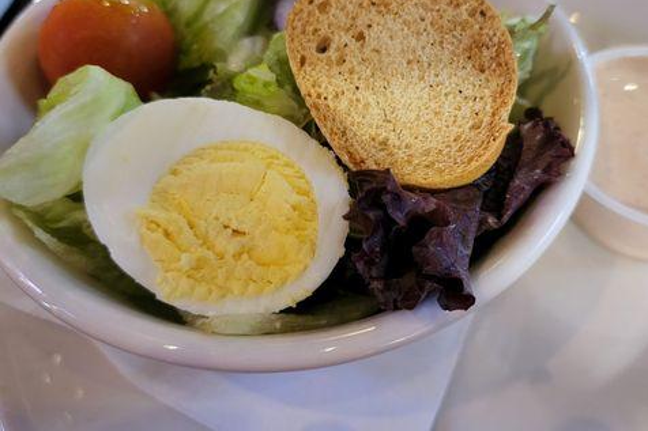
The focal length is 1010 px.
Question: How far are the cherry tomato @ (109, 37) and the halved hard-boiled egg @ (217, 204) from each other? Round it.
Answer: 5 cm.

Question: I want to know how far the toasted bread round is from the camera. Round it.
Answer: 22 cm.

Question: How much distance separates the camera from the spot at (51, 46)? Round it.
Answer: 23 cm.

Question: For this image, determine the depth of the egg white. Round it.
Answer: 20 cm.

